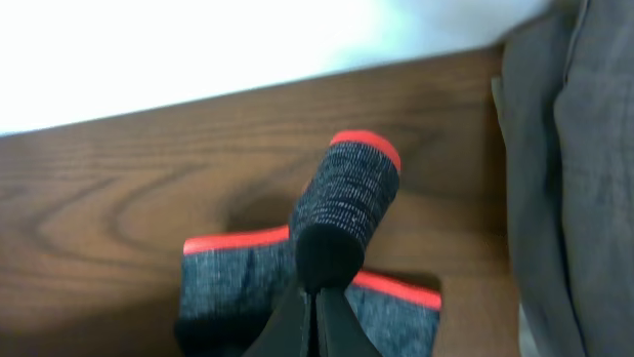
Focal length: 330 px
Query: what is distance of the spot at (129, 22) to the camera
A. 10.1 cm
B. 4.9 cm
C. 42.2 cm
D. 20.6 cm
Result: D
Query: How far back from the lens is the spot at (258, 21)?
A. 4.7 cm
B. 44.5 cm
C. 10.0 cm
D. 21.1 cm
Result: D
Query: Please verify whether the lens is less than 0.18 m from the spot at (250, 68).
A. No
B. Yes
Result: A
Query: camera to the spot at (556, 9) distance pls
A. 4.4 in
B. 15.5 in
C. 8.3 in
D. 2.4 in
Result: C
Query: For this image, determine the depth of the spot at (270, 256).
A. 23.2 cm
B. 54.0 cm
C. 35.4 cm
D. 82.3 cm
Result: A
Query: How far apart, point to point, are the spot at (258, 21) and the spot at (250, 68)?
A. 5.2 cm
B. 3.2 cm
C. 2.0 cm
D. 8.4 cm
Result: A
